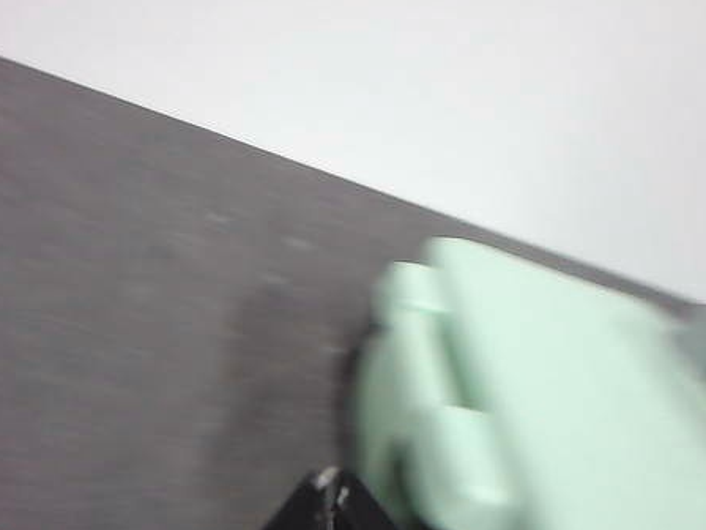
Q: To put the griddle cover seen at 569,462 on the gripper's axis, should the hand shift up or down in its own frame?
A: Shift down.
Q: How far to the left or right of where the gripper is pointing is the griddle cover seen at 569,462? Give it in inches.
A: Just about 3.3 inches to the right.
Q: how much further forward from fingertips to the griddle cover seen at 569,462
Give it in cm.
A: Still 11.5 centimetres.
